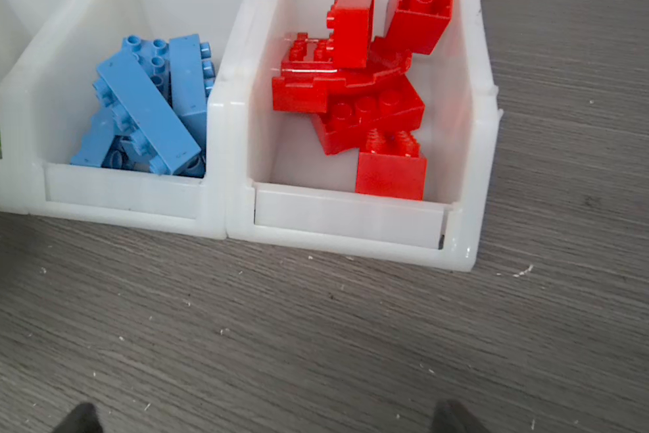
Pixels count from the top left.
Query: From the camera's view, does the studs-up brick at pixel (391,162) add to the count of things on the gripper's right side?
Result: yes
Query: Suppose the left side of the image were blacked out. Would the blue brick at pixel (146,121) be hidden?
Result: yes
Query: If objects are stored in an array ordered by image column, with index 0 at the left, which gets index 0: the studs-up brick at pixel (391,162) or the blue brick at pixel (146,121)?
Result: the blue brick
